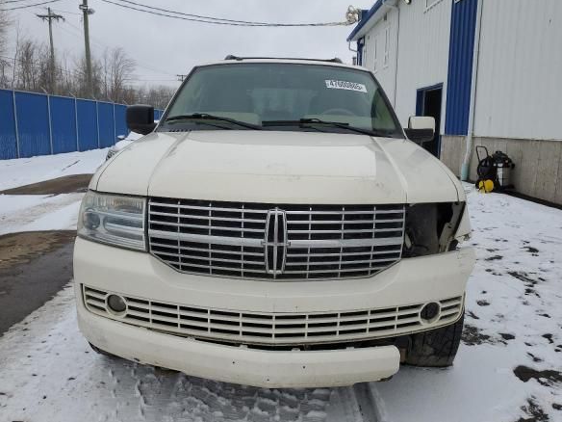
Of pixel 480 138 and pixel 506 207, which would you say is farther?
pixel 480 138

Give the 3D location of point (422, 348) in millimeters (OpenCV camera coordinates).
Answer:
(725, 701, 2353)

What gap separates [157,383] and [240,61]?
8.43 ft

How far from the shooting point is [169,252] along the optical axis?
2026 mm

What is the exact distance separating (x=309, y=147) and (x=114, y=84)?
199 ft

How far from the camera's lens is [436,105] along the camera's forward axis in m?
14.5

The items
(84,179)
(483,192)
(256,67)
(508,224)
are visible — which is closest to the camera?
(256,67)

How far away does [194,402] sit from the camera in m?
2.27

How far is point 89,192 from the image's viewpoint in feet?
7.48

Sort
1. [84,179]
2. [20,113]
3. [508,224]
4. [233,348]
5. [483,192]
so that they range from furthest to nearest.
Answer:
[20,113] → [84,179] → [483,192] → [508,224] → [233,348]

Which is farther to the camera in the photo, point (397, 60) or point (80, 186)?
point (397, 60)

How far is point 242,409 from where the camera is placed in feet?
7.31

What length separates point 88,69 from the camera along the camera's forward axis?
1094 inches

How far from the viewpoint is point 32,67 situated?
44418 millimetres

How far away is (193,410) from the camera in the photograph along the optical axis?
2.20m

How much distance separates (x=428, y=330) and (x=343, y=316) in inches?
19.8

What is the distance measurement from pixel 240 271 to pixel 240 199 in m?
0.31

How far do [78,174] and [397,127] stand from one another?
35.2 ft

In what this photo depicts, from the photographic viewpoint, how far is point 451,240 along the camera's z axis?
2261 mm

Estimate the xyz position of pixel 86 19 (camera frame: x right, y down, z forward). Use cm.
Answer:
(-1185, -1161, 2790)

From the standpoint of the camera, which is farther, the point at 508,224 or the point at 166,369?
the point at 508,224

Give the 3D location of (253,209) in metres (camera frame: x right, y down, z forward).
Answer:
(-0.12, -0.01, 1.93)

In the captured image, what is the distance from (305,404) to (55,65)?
50.6 metres
